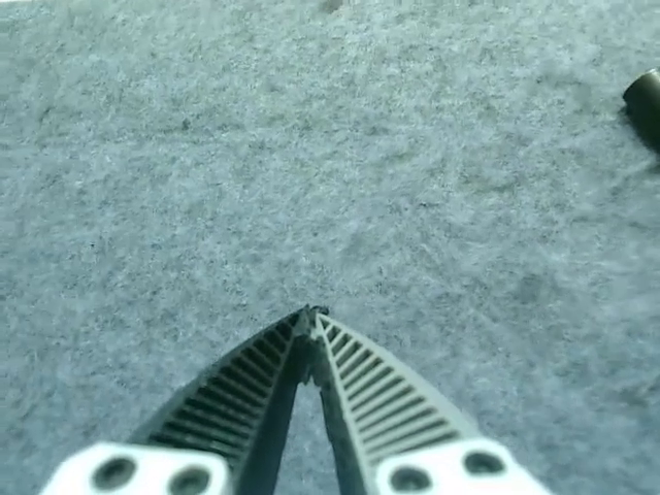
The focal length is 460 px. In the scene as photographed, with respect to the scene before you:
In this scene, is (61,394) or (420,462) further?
(61,394)

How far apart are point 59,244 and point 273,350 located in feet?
0.51

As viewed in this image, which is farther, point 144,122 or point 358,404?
point 144,122

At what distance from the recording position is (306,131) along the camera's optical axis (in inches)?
8.13

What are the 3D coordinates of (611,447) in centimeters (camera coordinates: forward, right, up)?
(14.4, 8.7, -6.2)

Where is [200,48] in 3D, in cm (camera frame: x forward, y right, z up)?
(23.7, -6.6, 10.0)

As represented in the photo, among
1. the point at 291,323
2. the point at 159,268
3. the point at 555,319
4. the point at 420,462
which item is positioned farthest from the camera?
the point at 159,268

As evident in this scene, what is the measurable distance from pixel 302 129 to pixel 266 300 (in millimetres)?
78

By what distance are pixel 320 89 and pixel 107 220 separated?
0.12 m

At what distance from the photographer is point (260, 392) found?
98mm

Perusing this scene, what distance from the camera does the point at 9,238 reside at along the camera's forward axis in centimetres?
22.4

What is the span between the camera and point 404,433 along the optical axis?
8.3cm

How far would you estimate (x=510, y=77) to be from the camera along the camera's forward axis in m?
0.19

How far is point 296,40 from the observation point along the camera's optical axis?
0.739 feet

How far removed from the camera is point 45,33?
26.9 centimetres

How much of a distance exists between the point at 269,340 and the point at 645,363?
0.12 metres

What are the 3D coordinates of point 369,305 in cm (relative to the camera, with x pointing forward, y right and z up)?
(17.5, 1.5, -2.2)

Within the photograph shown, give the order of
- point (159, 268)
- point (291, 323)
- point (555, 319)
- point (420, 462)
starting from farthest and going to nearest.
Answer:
1. point (159, 268)
2. point (555, 319)
3. point (291, 323)
4. point (420, 462)

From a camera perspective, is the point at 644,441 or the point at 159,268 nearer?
the point at 644,441

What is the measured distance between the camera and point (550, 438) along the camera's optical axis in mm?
148

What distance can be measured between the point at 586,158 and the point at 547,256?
0.04 meters

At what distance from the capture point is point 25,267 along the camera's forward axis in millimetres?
216

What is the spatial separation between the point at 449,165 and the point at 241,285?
9.6 centimetres
